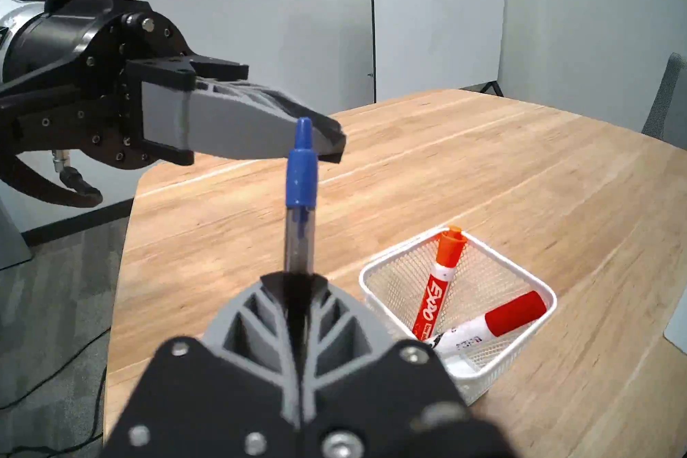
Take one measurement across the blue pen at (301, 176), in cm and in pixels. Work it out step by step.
Actual span ≈ 5.3 cm
Edge pixels: (297, 273), (304, 117)
Apparent span = sqrt((304 - 297)^2 + (273 - 117)^2) = 156 px
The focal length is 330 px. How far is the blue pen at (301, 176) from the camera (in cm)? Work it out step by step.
Depth = focal length * actual span / apparent span = 330 * 5.3 / 156 = 11.2 cm
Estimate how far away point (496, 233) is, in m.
0.398
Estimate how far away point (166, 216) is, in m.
0.521
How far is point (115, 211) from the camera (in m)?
1.941
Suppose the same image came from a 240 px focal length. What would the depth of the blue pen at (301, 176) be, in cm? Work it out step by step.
Depth = focal length * actual span / apparent span = 240 * 5.3 / 156 = 8.2 cm
